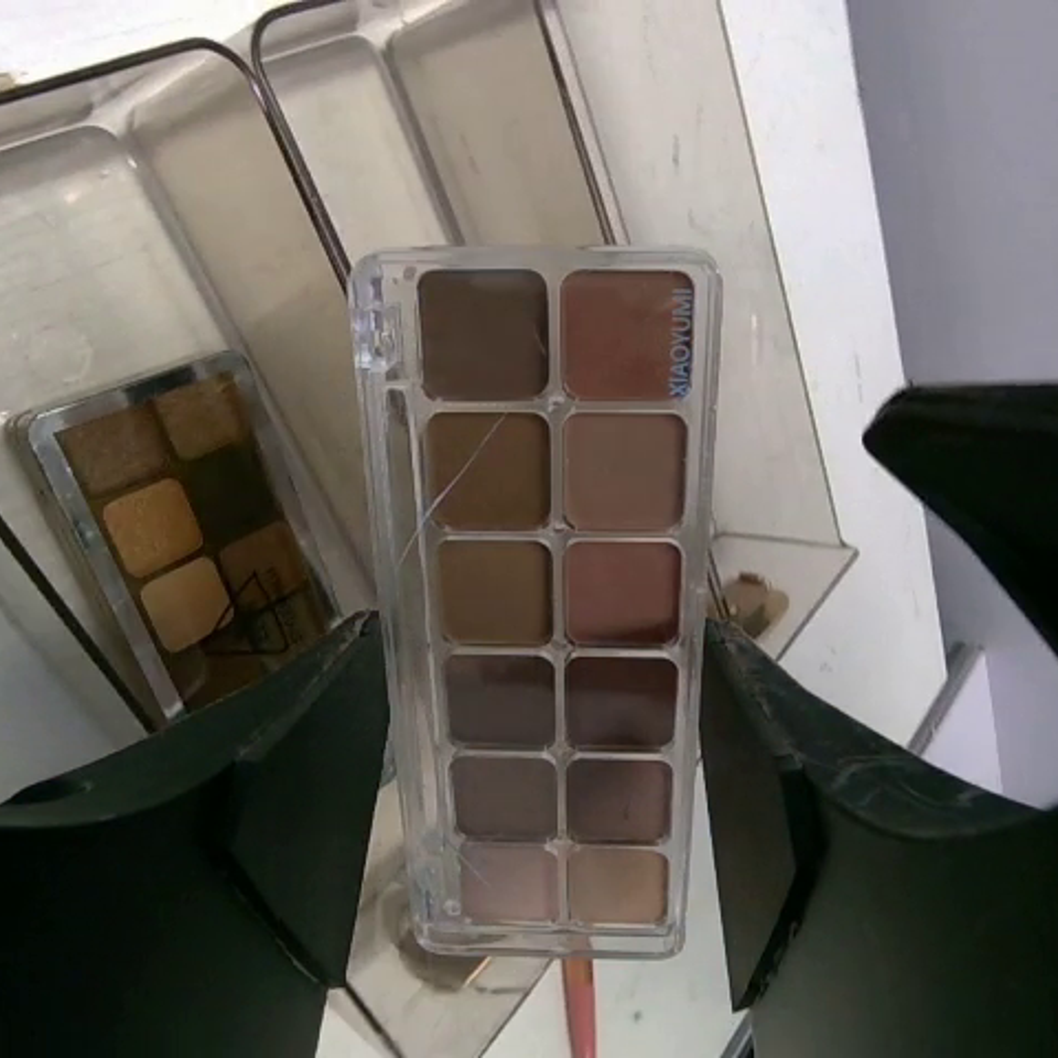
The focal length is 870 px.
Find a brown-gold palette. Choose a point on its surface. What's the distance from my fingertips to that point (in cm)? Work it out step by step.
Where the fingertips would meet: at (545, 635), depth ≈ 14.9 cm
Brown-gold palette: at (159, 472), depth ≈ 20.2 cm
Forward = object depth − fingertip depth = 20.2 − 14.9 = 5.3 cm
Right of the fingertips ≈ -9.2 cm
Down from the fingertips ≈ -3.2 cm
Total distance = √(forward² + right² + down²) = √(5.3² + (-9.2)² + (-3.2)²) = 11.1 cm
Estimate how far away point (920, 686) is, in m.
0.585
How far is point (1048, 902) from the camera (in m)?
0.045
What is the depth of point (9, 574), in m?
0.188
